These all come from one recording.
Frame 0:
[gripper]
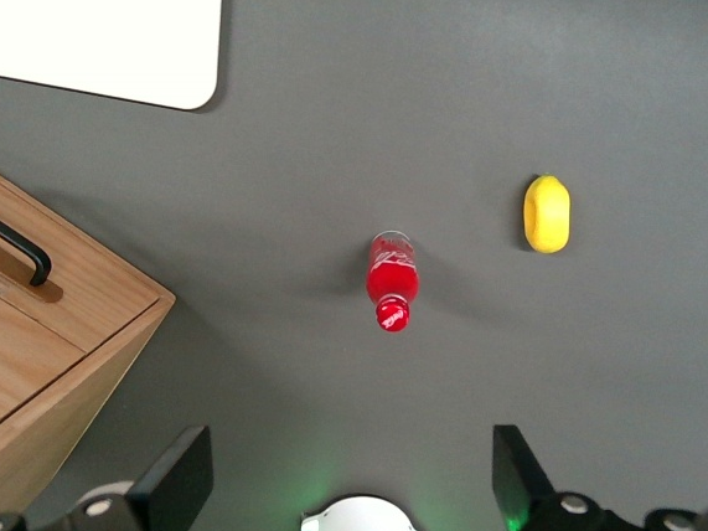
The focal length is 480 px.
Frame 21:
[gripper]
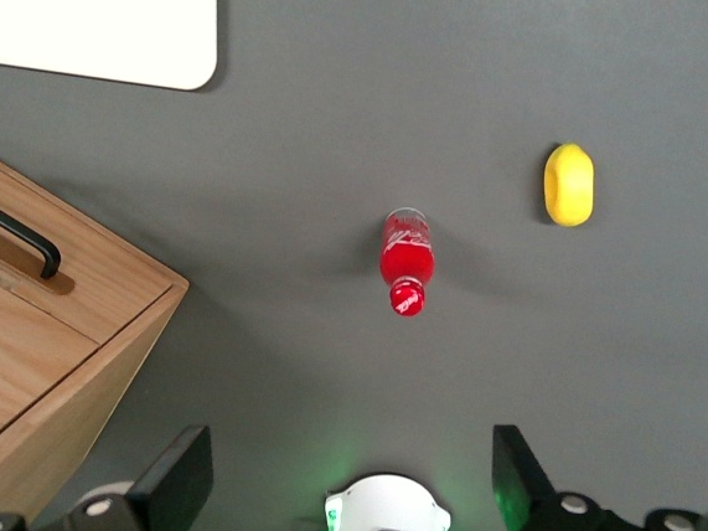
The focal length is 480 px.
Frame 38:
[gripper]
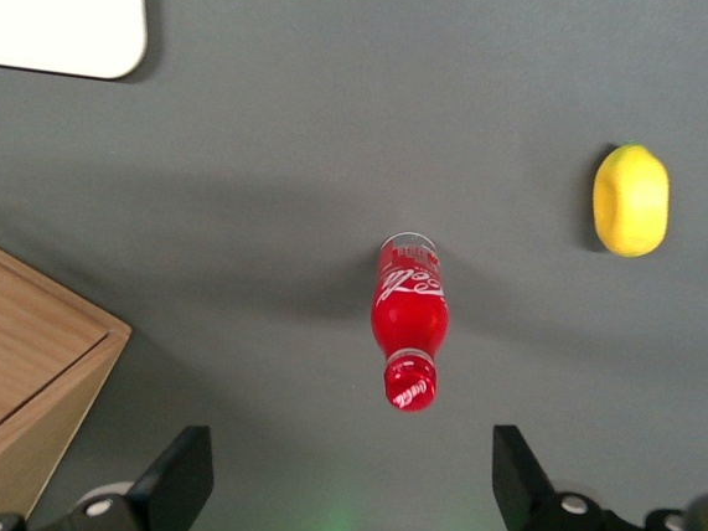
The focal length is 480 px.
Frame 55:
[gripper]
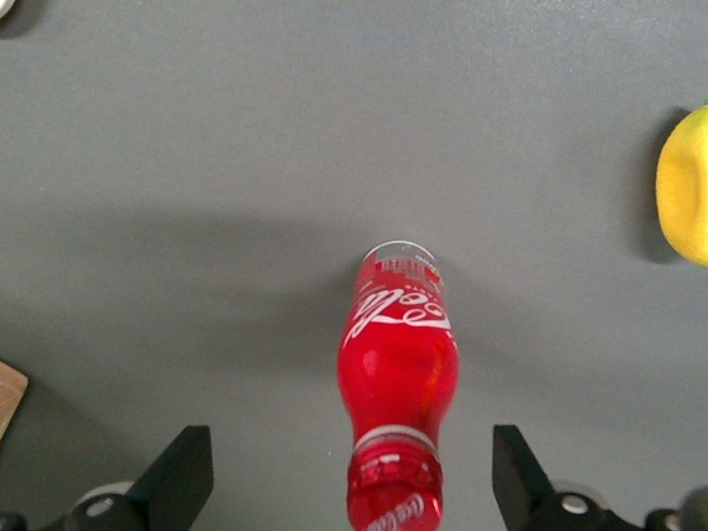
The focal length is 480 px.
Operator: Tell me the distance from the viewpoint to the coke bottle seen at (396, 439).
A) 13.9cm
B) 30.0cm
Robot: A
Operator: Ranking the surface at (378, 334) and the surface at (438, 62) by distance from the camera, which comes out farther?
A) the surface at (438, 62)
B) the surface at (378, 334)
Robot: A
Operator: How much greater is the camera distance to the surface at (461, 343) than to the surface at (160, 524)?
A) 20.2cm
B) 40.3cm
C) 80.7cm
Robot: A
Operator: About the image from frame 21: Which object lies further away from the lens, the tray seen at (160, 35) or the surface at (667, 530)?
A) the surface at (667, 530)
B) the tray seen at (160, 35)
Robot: B
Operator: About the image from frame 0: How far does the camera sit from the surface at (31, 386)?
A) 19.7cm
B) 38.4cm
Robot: B
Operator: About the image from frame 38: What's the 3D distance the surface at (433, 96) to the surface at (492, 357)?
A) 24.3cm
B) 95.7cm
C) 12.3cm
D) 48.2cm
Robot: A
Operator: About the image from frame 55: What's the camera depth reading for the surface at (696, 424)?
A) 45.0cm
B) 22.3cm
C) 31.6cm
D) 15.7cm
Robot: C
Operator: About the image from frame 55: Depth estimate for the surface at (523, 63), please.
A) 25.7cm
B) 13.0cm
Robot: A
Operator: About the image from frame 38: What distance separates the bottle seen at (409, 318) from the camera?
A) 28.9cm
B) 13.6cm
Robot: A
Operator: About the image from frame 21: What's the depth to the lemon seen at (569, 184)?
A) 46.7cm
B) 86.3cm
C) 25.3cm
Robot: A
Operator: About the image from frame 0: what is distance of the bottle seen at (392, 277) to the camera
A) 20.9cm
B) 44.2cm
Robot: B
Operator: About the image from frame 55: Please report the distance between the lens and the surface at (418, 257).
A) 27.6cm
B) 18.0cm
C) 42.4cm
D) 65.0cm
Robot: A
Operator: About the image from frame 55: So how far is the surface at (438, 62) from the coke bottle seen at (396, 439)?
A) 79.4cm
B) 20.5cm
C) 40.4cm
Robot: B
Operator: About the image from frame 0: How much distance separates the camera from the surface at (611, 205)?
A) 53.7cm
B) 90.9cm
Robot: A
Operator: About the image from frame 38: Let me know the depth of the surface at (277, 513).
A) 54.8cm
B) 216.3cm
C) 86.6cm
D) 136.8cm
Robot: A
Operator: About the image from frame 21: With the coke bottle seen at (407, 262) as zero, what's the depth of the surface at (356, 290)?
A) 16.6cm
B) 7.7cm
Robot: A
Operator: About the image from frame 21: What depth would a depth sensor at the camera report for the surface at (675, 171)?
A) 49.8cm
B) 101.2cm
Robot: A
